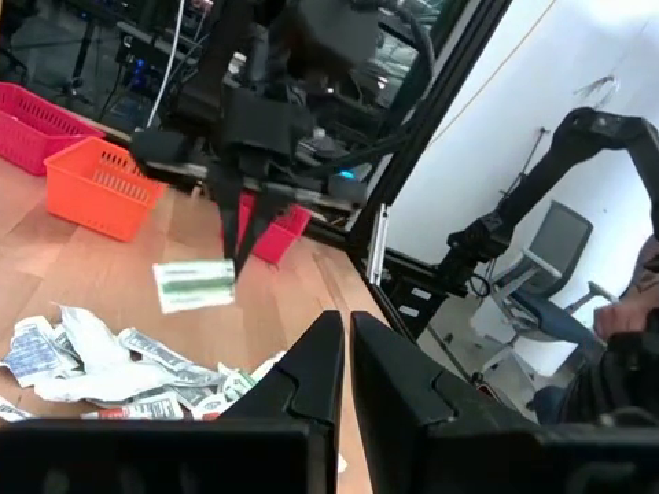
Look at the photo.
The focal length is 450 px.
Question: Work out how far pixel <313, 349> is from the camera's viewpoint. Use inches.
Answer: 3.2 inches.

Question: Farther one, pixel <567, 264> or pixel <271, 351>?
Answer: Pixel <567, 264>.

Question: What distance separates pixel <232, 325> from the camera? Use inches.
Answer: 17.3 inches.

